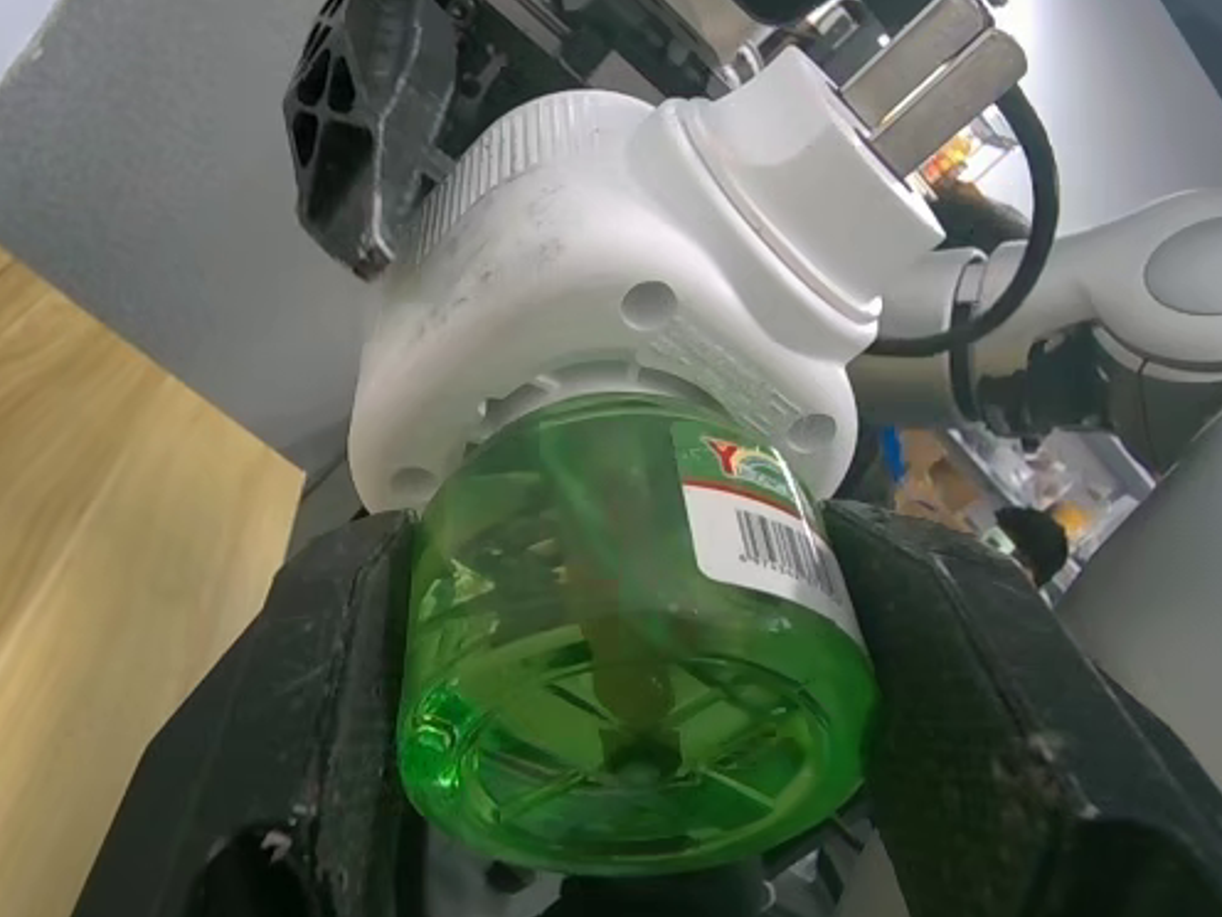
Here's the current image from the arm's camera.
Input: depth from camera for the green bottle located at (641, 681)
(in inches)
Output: It's about 3.0 inches away.
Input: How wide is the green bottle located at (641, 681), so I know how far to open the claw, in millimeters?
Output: About 37 millimeters, judging by the image.
